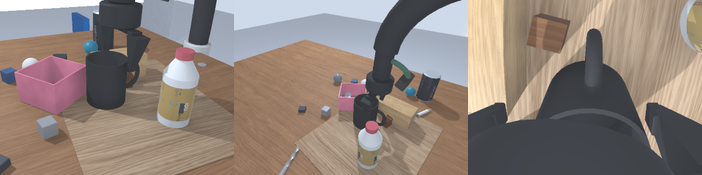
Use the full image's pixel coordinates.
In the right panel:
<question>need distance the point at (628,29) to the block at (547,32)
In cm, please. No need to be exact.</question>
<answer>About 7 centimeters, straight-line.</answer>
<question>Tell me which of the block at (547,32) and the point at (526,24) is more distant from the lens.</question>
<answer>The point at (526,24), I'd say.</answer>
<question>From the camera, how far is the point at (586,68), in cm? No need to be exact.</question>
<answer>Roughly 13 centimeters.</answer>
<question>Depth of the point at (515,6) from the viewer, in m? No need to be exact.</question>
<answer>The camera is 0.15 meters from the point at (515,6).</answer>
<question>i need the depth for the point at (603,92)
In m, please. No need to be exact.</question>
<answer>It's 0.14 meters away.</answer>
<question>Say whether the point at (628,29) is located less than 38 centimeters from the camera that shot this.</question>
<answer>yes</answer>
